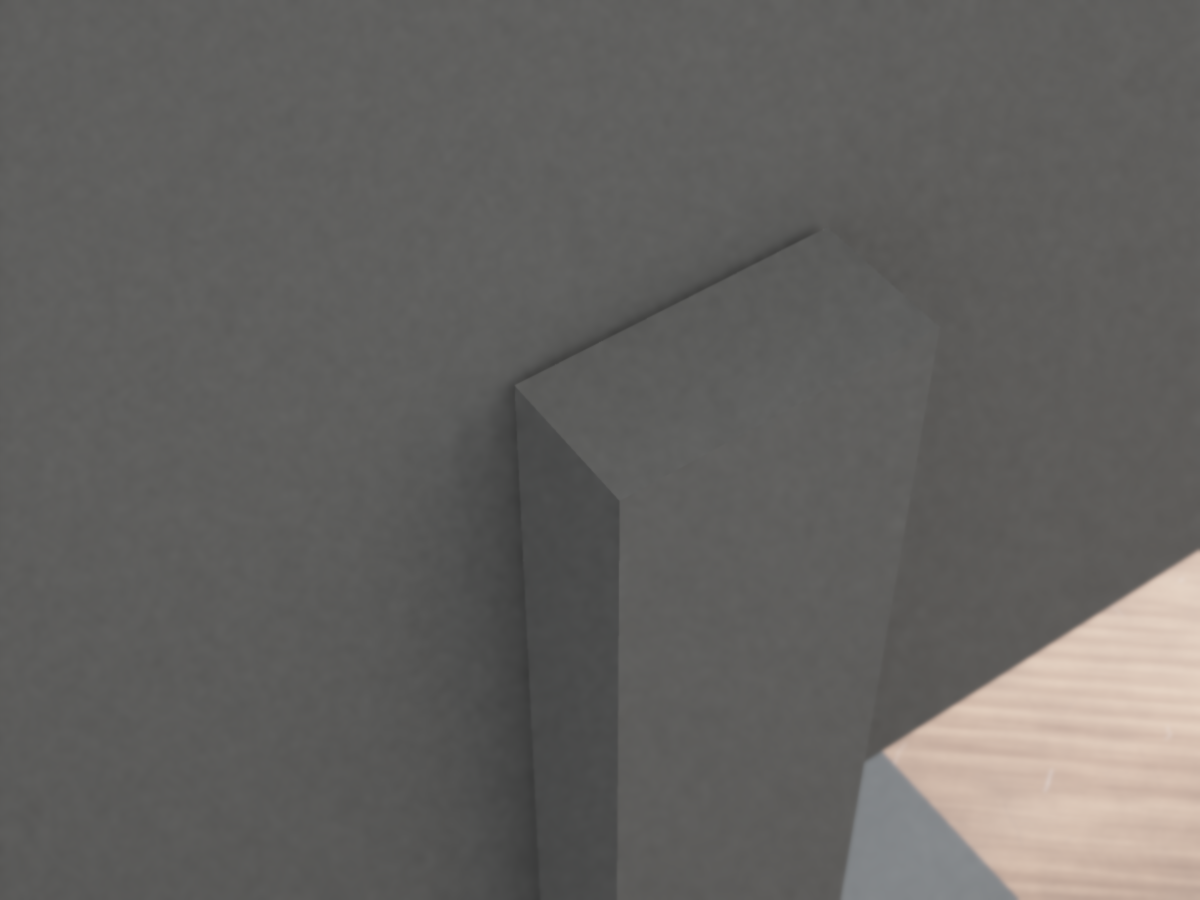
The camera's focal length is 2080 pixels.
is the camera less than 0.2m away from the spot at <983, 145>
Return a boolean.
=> false
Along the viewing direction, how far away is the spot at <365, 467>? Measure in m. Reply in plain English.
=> From where the picture was taken, the spot at <365, 467> is about 0.280m away.
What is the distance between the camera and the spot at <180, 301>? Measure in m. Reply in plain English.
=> From the viewpoint of this photo, the spot at <180, 301> is 0.240m away.
